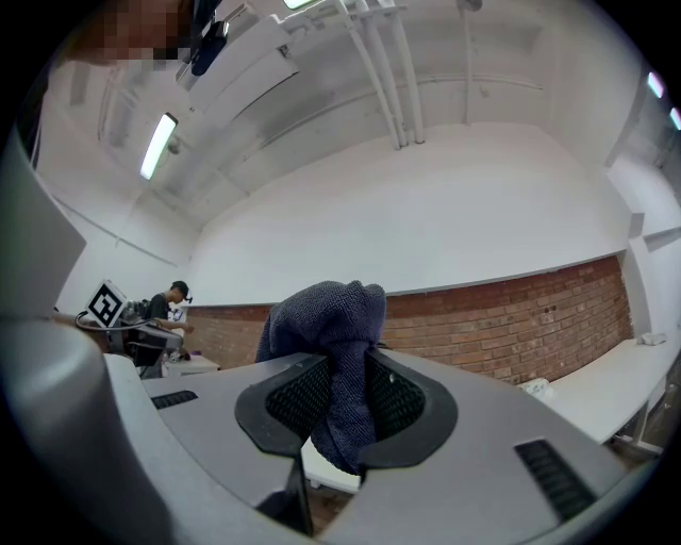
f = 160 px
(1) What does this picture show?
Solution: A fisheye view shows a gripper holding a bunched-up dark blue cloth in a room with white walls, a low band of brick, white tables and a person in a dark cap working on the left.
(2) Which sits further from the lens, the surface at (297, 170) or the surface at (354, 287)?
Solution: the surface at (297, 170)
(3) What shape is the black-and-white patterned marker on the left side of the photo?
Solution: A square, tilted like a diamond
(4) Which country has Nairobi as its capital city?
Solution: Nairobi is the capital of Kenya.
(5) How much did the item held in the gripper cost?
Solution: The photo can't tell us its price
